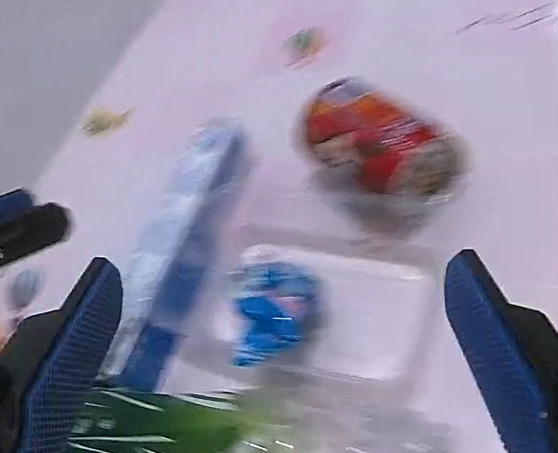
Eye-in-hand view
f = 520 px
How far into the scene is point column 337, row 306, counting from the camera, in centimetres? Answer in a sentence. The depth of point column 337, row 306 is 31.0 cm.
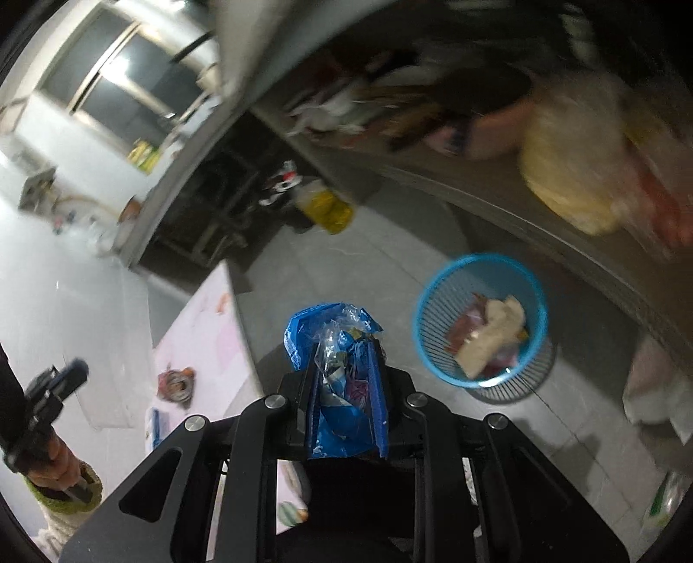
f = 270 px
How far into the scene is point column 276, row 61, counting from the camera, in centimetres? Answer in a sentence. The depth of point column 276, row 61 is 29.7 cm.
